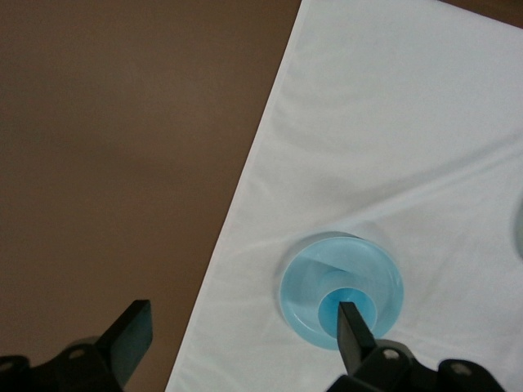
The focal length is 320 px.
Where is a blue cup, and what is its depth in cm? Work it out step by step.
Position in the image: (340, 269)
Opposite edges: (281, 307), (400, 274)
Apparent span = sqrt((400 - 281)^2 + (307 - 274)^2) = 123 px
Real span ≈ 18.9 cm
Distance = focal length * real span / apparent span = 320 * 18.9 / 123 = 49.2 cm
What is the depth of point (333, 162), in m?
0.459
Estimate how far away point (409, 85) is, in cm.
43.4
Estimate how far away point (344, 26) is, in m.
0.427
